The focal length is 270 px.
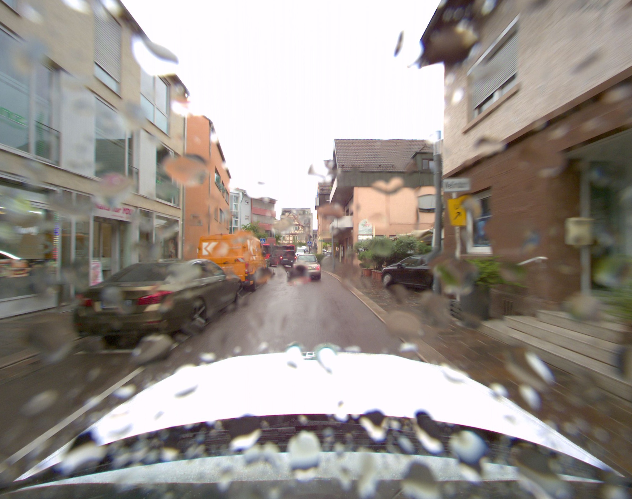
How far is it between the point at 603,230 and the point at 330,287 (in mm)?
8676

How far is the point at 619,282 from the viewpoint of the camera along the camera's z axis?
8.26 feet

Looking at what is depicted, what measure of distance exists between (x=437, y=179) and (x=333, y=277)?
1017cm

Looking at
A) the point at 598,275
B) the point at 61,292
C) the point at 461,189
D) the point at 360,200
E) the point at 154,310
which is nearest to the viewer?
the point at 598,275

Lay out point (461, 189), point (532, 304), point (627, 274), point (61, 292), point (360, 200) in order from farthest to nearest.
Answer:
point (360, 200)
point (61, 292)
point (461, 189)
point (532, 304)
point (627, 274)

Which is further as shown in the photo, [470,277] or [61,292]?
[61,292]

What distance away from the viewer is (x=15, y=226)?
589cm

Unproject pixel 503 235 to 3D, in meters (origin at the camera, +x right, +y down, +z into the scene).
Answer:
(3.64, -0.28, 5.37)

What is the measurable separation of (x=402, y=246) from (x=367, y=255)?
2.54 metres

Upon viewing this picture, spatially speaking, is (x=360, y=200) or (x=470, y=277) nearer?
(x=470, y=277)

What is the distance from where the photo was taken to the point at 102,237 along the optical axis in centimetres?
956

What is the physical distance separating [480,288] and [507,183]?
6.79 ft

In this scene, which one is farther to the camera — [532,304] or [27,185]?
[27,185]

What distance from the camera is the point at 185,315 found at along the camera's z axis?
475 centimetres

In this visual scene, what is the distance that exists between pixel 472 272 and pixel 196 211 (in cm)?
1698

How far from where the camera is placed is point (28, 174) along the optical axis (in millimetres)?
6151

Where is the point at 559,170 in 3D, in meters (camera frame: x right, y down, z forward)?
(3.84, -1.24, 4.38)

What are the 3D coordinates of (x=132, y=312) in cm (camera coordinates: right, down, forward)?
(-300, 102, 433)

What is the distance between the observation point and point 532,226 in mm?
4683

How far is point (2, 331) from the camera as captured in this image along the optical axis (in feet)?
18.6

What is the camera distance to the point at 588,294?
2.86 metres

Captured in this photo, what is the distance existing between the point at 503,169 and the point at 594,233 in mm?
1809

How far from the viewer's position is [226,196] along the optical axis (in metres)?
30.2
